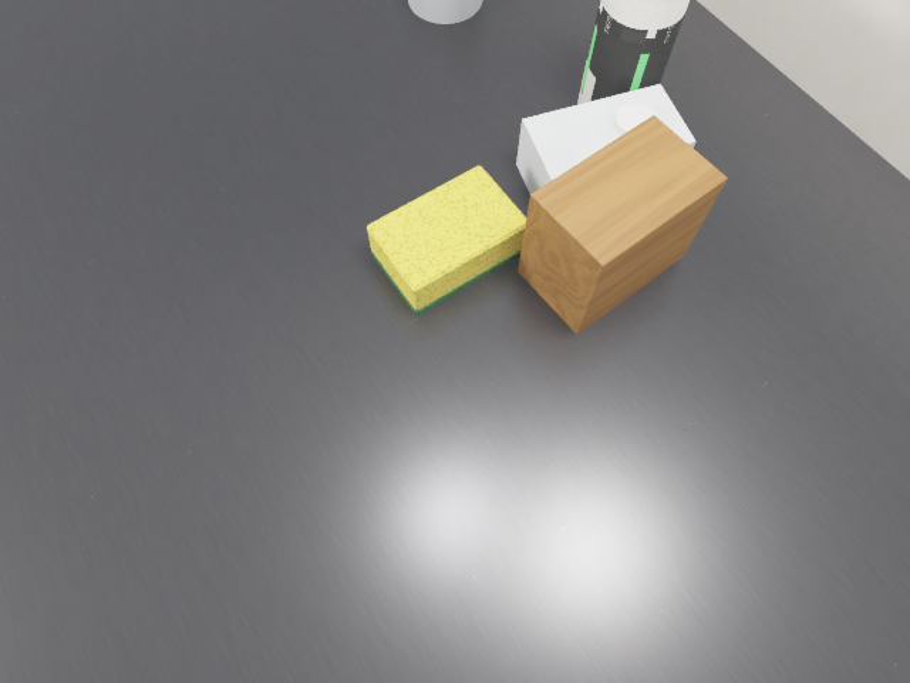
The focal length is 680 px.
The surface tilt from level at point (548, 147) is 0 degrees.
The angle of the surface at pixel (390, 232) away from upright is 90 degrees.
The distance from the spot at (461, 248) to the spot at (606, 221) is 9.1 centimeters.
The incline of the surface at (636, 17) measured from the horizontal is 90 degrees.
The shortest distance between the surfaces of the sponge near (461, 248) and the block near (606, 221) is 0.8 centimeters.
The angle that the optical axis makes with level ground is 65 degrees.
